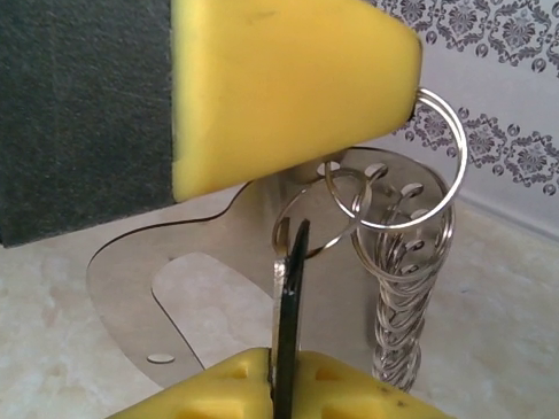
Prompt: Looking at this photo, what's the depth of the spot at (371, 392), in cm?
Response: Maybe 7.3 centimeters.

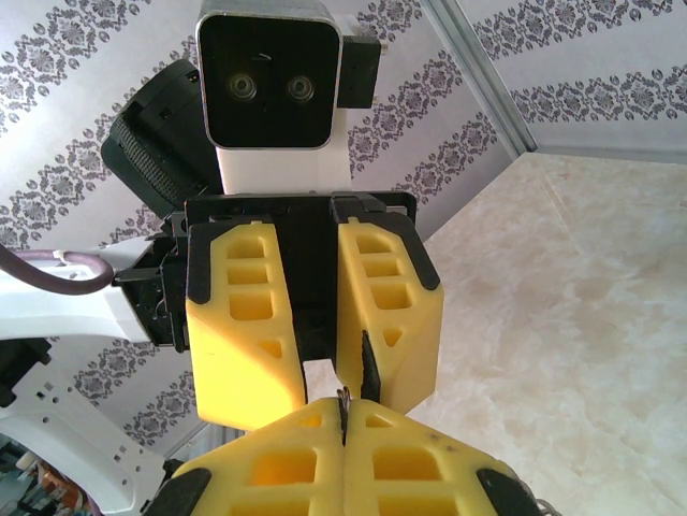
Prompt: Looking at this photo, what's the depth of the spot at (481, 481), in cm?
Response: Maybe 6.0 centimeters.

